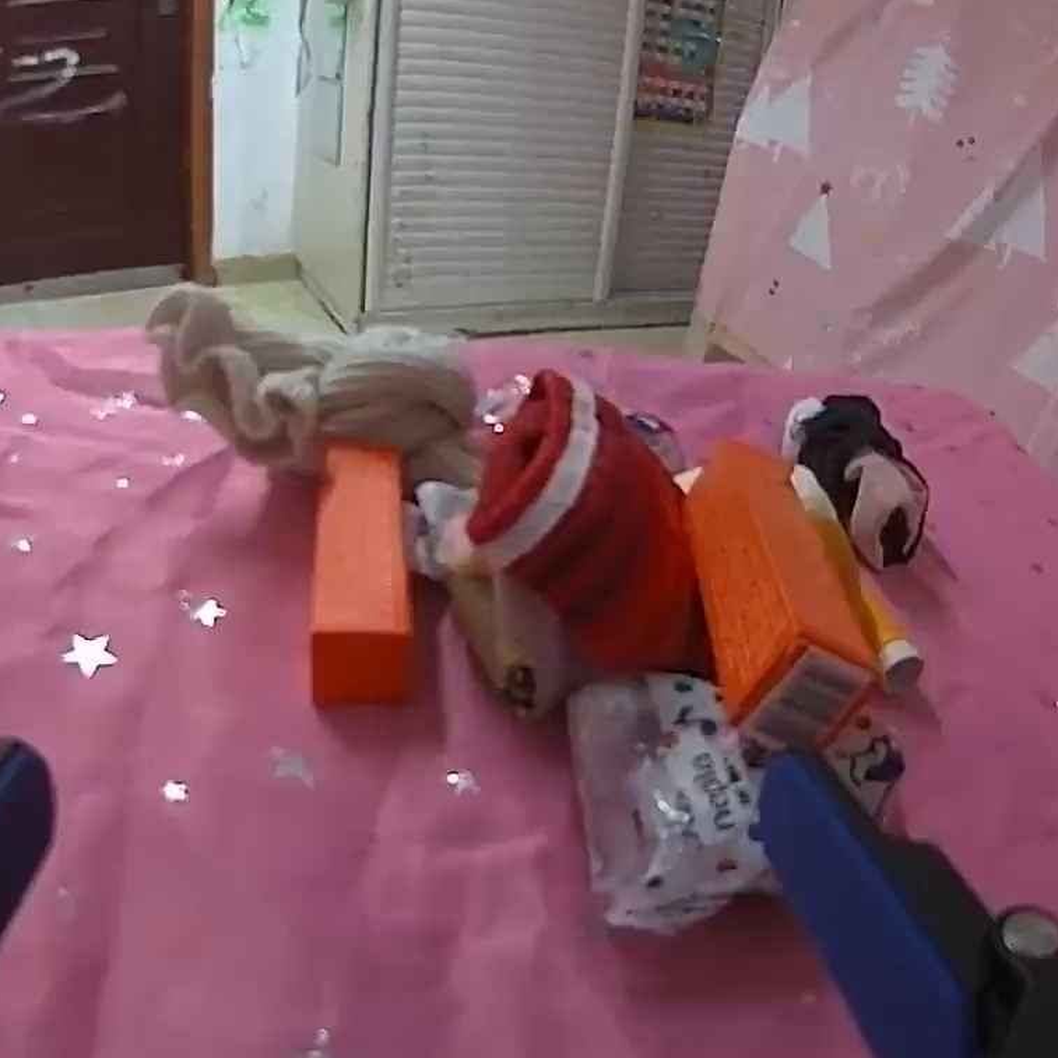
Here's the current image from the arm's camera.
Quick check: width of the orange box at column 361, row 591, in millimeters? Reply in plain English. For the orange box at column 361, row 591, the width is 25 millimetres.
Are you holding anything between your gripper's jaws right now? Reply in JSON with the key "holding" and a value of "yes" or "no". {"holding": "no"}
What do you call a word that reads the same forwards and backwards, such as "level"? A palindrome
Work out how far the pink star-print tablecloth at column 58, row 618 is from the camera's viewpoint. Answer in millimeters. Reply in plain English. The pink star-print tablecloth at column 58, row 618 sits 225 millimetres from the camera.
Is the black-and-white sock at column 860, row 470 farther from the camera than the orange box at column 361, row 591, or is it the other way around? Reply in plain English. In terms of distance to the camera, between the black-and-white sock at column 860, row 470 and the orange box at column 361, row 591 the larger belongs to the black-and-white sock.
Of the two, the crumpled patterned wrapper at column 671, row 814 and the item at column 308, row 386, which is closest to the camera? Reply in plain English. The nearer to the camera, of the crumpled patterned wrapper at column 671, row 814 and the item at column 308, row 386, is the crumpled patterned wrapper.
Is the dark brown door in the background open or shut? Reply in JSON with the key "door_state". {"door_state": "shut"}
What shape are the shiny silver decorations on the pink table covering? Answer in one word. Star
